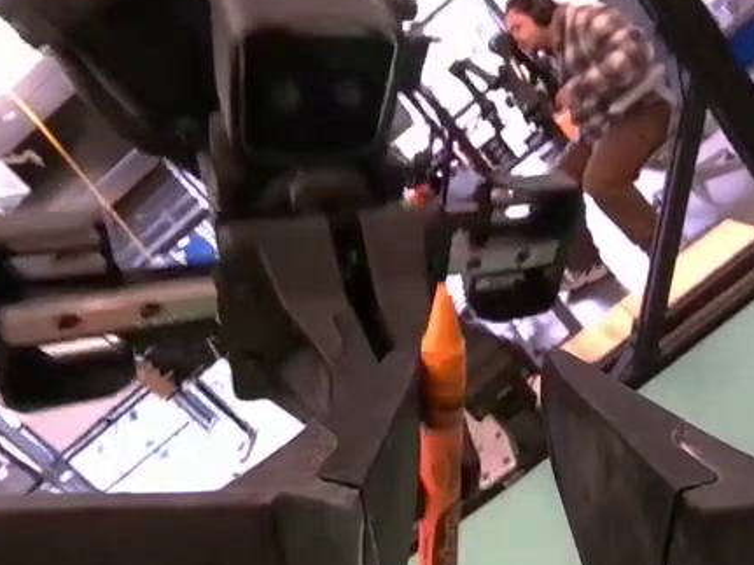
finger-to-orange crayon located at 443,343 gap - 1 centimeter
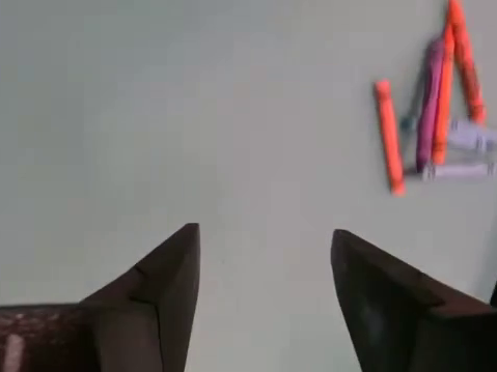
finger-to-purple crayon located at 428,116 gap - 18 centimeters
